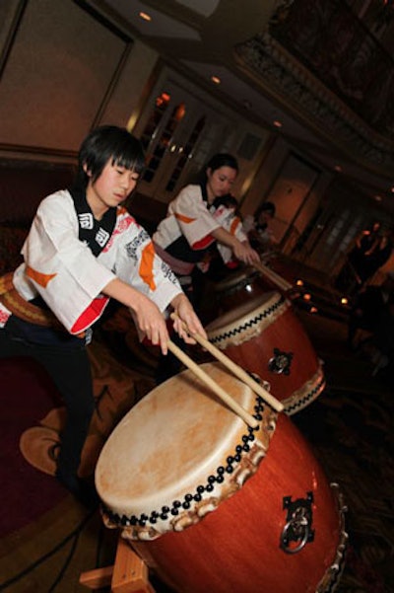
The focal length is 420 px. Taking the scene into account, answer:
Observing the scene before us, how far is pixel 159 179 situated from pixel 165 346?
9616 millimetres

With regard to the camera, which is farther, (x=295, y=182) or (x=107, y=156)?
(x=295, y=182)

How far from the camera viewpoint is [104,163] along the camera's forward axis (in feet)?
4.50

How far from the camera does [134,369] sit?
3.04 meters

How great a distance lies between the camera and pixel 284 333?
210 cm

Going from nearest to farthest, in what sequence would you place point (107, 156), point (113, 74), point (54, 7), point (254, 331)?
point (107, 156), point (254, 331), point (54, 7), point (113, 74)

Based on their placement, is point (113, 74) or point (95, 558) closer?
point (95, 558)

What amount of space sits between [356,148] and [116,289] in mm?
7942

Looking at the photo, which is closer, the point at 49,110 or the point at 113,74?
the point at 49,110

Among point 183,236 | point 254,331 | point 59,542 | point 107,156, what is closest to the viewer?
point 107,156

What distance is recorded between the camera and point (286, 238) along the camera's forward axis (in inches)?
486

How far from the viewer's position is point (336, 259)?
14.9 meters

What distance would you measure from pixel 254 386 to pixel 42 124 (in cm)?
517

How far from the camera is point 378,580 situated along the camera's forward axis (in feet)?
6.67

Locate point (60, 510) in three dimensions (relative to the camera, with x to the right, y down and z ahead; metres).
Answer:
(-0.56, 0.88, 1.74)

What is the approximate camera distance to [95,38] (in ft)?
18.0

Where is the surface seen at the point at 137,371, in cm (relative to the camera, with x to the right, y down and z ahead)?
(-43, 54, 304)

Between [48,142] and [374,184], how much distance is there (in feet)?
25.3

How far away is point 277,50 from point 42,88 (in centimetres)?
328

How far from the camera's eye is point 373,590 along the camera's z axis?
1.95 meters

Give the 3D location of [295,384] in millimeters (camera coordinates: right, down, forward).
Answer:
(503, 446, 2141)

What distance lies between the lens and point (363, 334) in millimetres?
8125

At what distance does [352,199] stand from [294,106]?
832 cm
